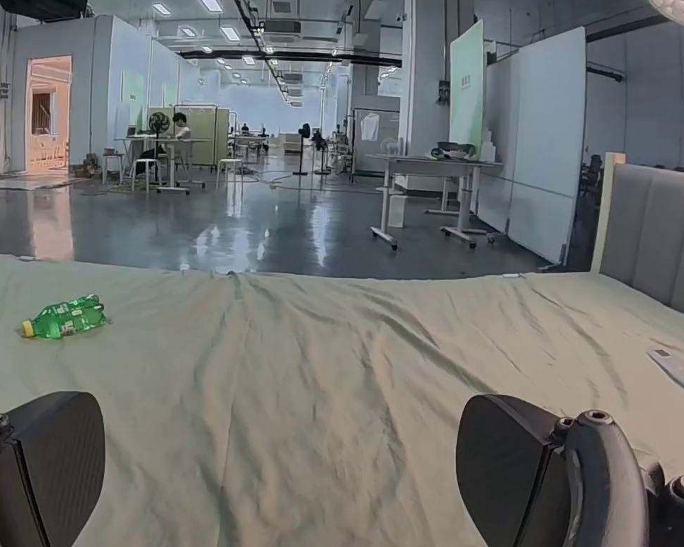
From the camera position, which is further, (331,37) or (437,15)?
(331,37)

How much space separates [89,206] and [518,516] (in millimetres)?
4931

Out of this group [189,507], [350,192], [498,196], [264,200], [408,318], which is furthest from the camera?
[350,192]

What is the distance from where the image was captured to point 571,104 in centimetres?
245.5

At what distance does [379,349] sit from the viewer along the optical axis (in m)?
0.705

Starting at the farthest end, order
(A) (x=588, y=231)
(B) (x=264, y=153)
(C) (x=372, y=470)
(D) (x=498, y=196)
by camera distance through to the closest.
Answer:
(B) (x=264, y=153) → (D) (x=498, y=196) → (A) (x=588, y=231) → (C) (x=372, y=470)

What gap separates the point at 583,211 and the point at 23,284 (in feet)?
10.244

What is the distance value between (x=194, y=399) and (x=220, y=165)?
6273mm

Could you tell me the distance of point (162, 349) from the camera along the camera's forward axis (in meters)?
0.620

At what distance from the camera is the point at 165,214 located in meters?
3.898

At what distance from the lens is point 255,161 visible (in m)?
6.565

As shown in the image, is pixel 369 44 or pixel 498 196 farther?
pixel 369 44

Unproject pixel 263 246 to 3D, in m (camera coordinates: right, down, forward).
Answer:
(-0.616, -0.206, 3.116)

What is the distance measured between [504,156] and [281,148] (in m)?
4.178

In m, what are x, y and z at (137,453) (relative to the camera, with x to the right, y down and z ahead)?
(-0.221, 0.214, 0.394)

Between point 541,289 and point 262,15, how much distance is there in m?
7.915

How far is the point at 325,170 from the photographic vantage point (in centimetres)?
676.4

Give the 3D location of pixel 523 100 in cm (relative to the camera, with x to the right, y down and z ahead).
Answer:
(167.2, -146.3, 317.6)

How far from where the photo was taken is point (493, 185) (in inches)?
153.89

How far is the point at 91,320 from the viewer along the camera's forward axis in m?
0.645

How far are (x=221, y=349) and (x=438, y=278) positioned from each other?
84.81 inches

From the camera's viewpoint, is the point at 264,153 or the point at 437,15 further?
the point at 264,153

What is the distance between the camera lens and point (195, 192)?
5.062m
